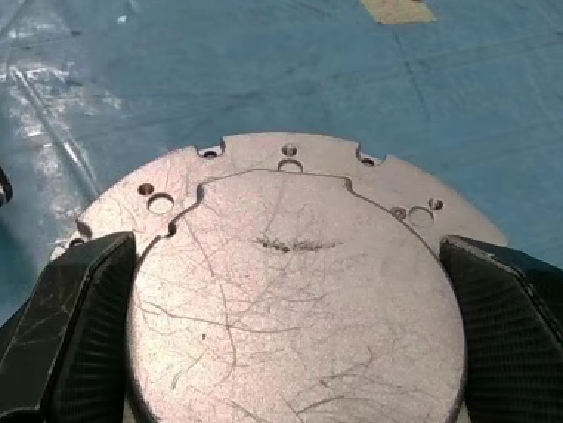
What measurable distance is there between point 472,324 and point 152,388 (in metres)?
0.049

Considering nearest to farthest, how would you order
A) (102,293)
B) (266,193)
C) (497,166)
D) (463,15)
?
(102,293)
(266,193)
(497,166)
(463,15)

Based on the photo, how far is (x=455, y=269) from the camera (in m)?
0.100

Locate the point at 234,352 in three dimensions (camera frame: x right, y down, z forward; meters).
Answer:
(-0.007, 0.020, 0.084)

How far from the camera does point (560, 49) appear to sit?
0.705 feet

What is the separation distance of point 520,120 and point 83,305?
0.161 meters

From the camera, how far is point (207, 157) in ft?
0.381

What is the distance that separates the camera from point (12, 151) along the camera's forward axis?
15.8cm

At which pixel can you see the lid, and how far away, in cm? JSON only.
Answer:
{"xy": [291, 306], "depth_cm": 8.9}

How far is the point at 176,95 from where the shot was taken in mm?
180

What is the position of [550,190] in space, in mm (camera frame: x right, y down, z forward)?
(78, -6, 179)

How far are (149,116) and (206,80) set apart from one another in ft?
0.076

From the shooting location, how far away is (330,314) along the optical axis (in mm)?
90

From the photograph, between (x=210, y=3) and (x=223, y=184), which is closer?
(x=223, y=184)

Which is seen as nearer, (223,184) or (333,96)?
(223,184)

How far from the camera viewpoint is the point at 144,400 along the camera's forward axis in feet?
0.257

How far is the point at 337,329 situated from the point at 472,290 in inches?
0.90

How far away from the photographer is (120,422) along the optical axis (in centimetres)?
8.3
